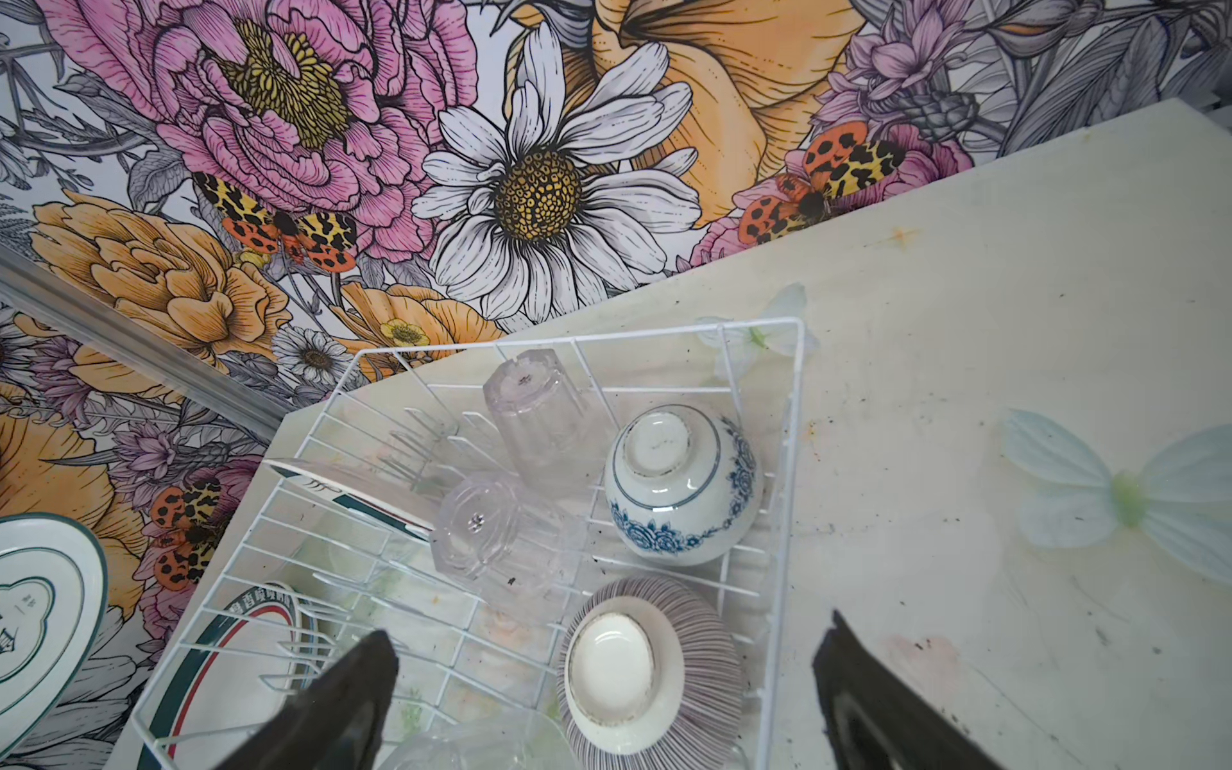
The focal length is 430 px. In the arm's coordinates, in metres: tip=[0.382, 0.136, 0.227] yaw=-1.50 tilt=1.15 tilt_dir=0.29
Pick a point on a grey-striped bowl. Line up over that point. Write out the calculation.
Grey-striped bowl: at (695, 744)
Spot straight below the gripper: (760, 710)
Gap right in the image ≈ -0.025 m
Gap up in the image ≈ -0.015 m
Image right, in the arm's axes = (cos(yaw), sin(yaw)) = (cos(-1.50), sin(-1.50)) = (0.071, -0.997)
Image up, in the arm's axes = (-sin(yaw), cos(yaw)) = (0.997, 0.071)
Move = gap right · image right + gap up · image up = -0.025 · (0.071, -0.997) + (-0.015) · (0.997, 0.071) = (-0.017, 0.024) m
Goal = tip + move = (0.382, 0.136) + (-0.017, 0.024) = (0.365, 0.160) m
Length of the move = √((-0.017)² + 0.024²) = 0.029 m
Lined up to begin with (within 0.02 m)? 0.029 ≥ 0.02, so no
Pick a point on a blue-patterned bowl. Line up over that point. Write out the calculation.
Blue-patterned bowl: at (682, 479)
Spot straight below the gripper: (760, 710)
Gap right in the image ≈ -0.011 m
Gap up in the image ≈ 0.108 m
Image right, in the arm's axes = (cos(yaw), sin(yaw)) = (cos(-1.50), sin(-1.50)) = (0.071, -0.997)
Image up, in the arm's axes = (-sin(yaw), cos(yaw)) = (0.997, 0.071)
Move = gap right · image right + gap up · image up = -0.011 · (0.071, -0.997) + 0.108 · (0.997, 0.071) = (0.107, 0.019) m
Goal = tip + move = (0.382, 0.136) + (0.107, 0.019) = (0.489, 0.155) m
Length of the move = √(0.107² + 0.019²) = 0.109 m
Lined up to begin with (within 0.02 m)? 0.109 ≥ 0.02, so no
